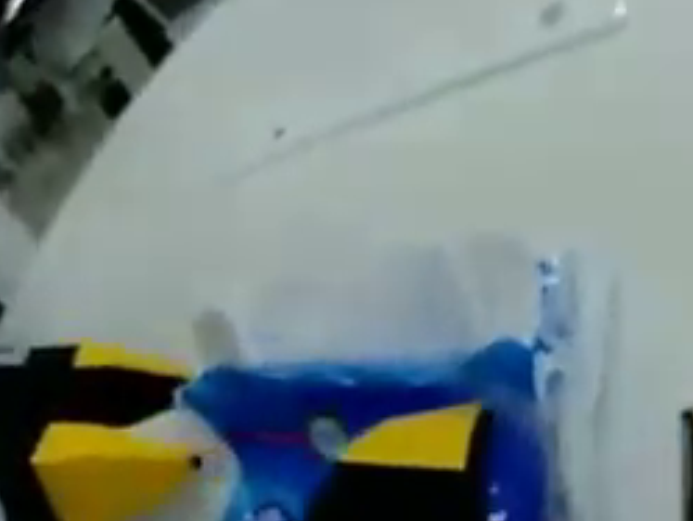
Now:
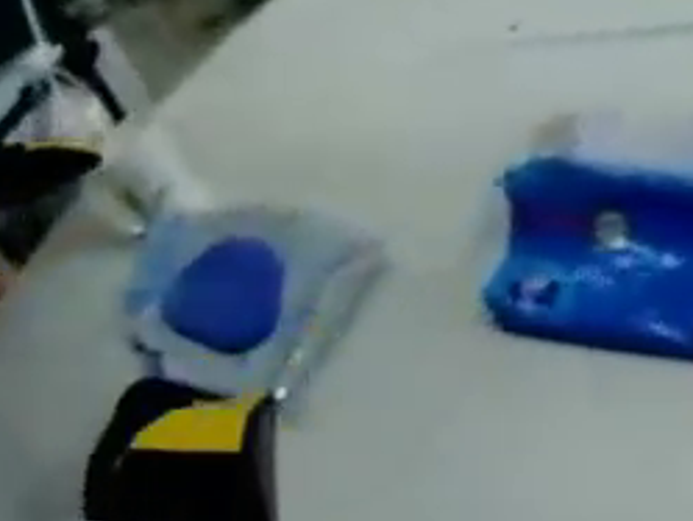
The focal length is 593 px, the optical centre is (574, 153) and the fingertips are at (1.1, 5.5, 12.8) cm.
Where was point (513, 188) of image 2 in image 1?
[204, 408]
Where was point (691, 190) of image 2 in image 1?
[396, 384]
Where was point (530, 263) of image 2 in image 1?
[260, 489]
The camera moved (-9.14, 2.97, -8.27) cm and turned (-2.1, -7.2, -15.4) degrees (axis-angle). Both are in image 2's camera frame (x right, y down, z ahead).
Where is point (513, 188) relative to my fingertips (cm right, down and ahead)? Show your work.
In image 1: (204, 408)
Lens distortion: too large to triangulate
Depth by eye ≈ 25.3 cm
Right of the camera = (x - centre x) * depth / focal length = (513 - 574) * 25.3 / 593 = -2.6 cm
Down from the camera = (y - centre y) * depth / focal length = (188 - 153) * 25.3 / 593 = 1.5 cm
Offset = (right, down, depth) - fingertips = (-2.6, 1.5, 25.3) - (1.1, 5.5, 12.8) = (-3.7, -4.0, 12.5) cm
Would closing now pinch that exact spot? no
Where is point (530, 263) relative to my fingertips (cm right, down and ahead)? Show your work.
In image 1: (260, 489)
Lens distortion: too large to triangulate
Depth by eye ≈ 25.5 cm
Right of the camera = (x - centre x) * depth / focal length = (530 - 574) * 25.5 / 593 = -1.9 cm
Down from the camera = (y - centre y) * depth / focal length = (263 - 153) * 25.5 / 593 = 4.7 cm
Offset = (right, down, depth) - fingertips = (-1.9, 4.7, 25.5) - (1.1, 5.5, 12.8) = (-3.0, -0.8, 12.7) cm
Would closing now pinch that exact spot? no
